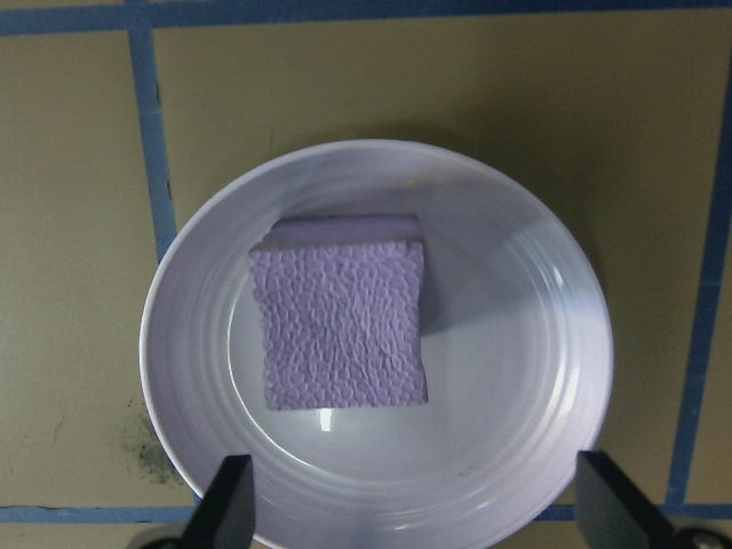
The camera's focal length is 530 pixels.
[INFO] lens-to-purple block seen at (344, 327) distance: 7.1 inches
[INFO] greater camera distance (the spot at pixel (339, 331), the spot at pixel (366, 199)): The spot at pixel (366, 199)
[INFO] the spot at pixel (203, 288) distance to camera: 8.9 inches
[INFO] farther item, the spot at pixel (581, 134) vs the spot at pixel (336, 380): The spot at pixel (581, 134)
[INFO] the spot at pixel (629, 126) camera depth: 8.5 inches
